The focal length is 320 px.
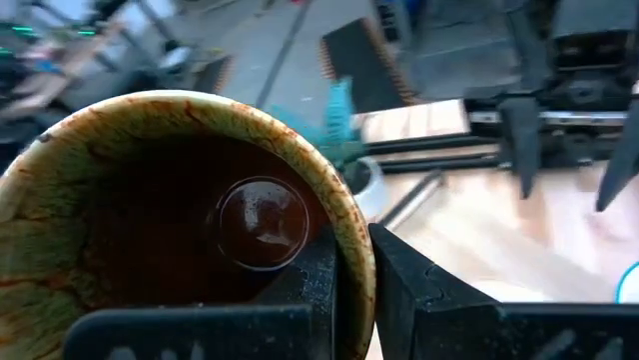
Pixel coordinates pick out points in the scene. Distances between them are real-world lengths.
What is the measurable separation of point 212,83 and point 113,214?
3568mm

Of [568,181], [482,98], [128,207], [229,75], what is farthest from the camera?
[229,75]

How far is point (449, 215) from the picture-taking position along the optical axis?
55.4cm

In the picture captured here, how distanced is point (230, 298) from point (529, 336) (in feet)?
0.439

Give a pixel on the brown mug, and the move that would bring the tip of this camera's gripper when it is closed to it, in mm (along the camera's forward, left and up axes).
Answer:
(180, 200), offset (33, 73, 11)

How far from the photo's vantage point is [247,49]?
3569mm

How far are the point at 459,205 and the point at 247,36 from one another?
389.8 centimetres

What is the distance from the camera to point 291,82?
2711mm

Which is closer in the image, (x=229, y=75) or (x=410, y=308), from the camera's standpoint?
(x=410, y=308)

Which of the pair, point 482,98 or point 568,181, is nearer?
point 482,98

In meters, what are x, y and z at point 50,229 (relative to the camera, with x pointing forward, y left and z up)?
(0.099, 0.084, -0.015)

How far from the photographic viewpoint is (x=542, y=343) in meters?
0.036

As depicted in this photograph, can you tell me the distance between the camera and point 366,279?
79mm

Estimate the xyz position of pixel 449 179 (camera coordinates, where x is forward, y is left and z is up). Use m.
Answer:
(0.601, -0.238, 0.005)

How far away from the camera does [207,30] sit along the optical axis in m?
4.641

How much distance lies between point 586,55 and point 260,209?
26.9 cm

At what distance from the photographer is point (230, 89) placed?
309.7 centimetres

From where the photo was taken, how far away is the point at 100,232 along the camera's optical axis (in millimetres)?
117
